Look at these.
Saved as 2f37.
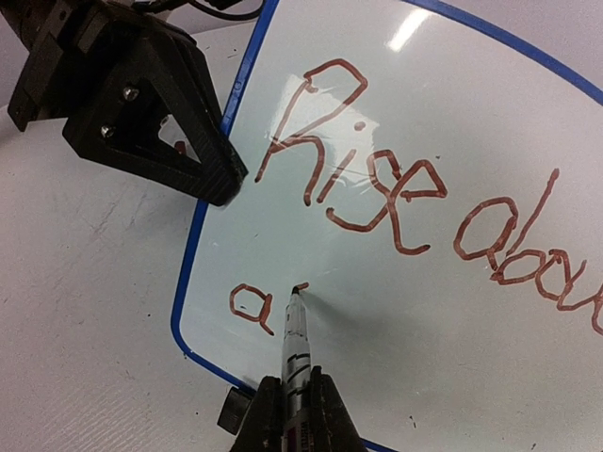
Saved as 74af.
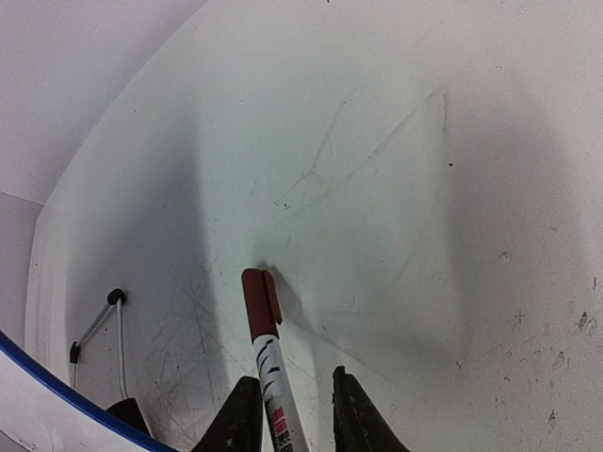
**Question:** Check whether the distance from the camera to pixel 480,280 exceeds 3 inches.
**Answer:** yes

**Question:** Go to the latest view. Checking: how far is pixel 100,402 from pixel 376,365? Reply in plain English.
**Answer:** The Euclidean distance from pixel 100,402 to pixel 376,365 measures 11.0 inches.

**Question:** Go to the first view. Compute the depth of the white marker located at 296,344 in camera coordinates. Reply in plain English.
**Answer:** The white marker located at 296,344 has a depth from the camera of 4.2 inches.

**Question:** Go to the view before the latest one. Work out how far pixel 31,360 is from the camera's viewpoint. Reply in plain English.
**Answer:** The camera is separated from pixel 31,360 by 6.6 inches.

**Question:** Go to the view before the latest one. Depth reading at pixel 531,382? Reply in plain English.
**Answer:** The camera is separated from pixel 531,382 by 4.6 inches.

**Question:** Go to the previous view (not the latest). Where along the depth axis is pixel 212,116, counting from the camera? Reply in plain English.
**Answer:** The depth of pixel 212,116 is 5.2 inches.

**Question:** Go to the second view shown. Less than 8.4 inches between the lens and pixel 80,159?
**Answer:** no

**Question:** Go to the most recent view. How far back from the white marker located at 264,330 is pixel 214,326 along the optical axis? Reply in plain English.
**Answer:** From the viewpoint, pixel 214,326 is farther than the white marker located at 264,330 by approximately 2.2 inches.

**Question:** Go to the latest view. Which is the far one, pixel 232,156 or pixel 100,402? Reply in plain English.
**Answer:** Between pixel 232,156 and pixel 100,402, the more distant from the lens is pixel 100,402.

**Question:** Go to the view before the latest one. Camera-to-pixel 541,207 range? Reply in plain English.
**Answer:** The scene depth at pixel 541,207 is 4.2 inches.

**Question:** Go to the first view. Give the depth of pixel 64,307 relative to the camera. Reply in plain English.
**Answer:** Measured from the camera, pixel 64,307 is 7.9 inches away.

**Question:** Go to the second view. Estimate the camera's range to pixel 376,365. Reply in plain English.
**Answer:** Looking through the camera, pixel 376,365 is about 4.5 inches away.

